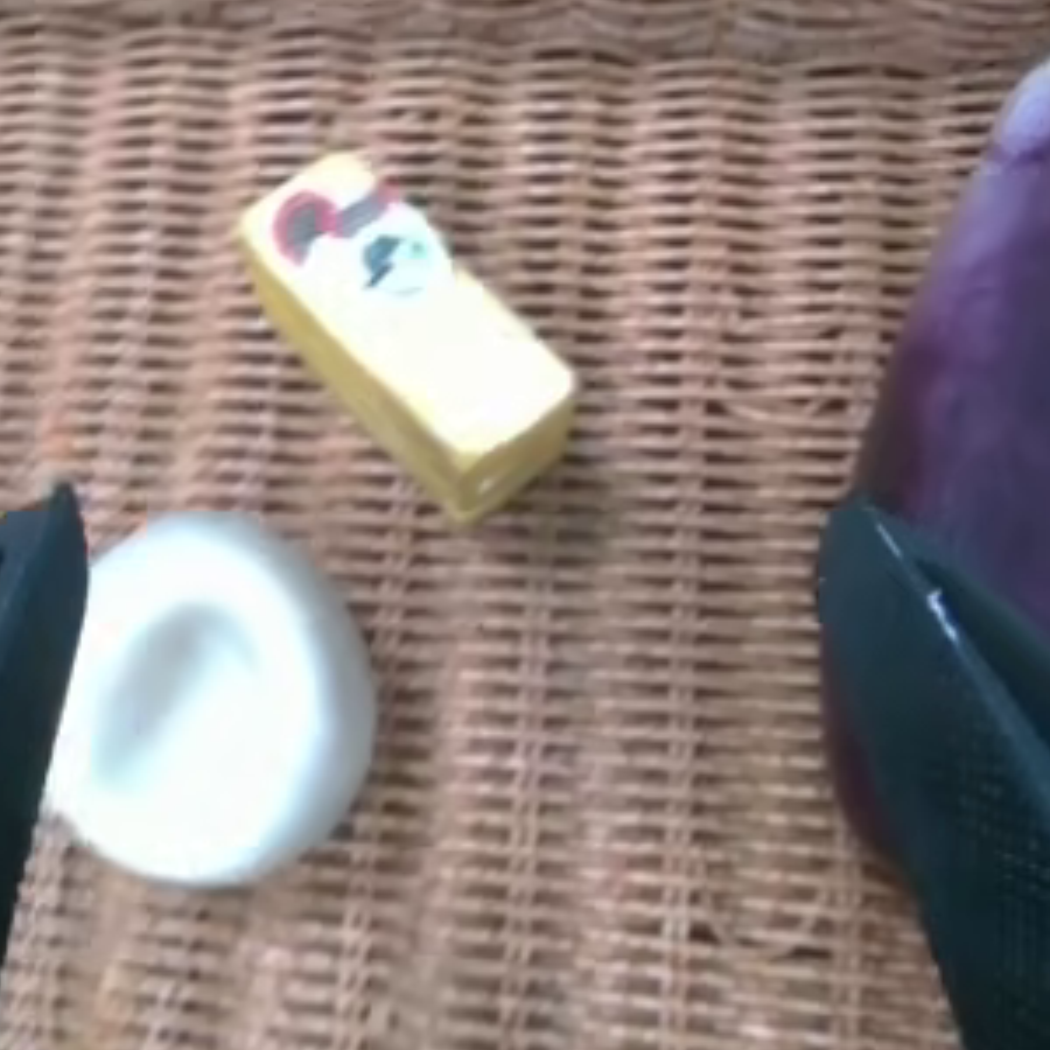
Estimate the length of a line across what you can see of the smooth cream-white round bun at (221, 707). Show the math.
True span ≈ 6.1 cm
Endpoints: (185, 882), (260, 526)
Span in the image = √((260 − 185)² + (882 − 526)²) = 364 px
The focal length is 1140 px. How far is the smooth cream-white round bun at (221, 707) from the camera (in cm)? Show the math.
Distance = focal length × true span ÷ span in the image = 1140 × 6.1 ÷ 364 = 19.1 cm
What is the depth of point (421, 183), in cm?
24.1
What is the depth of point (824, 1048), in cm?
19.6
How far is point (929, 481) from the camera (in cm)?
18.3
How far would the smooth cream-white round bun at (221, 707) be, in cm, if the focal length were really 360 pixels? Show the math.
Distance = focal length × true span ÷ span in the image = 360 × 6.1 ÷ 364 = 6.0 cm
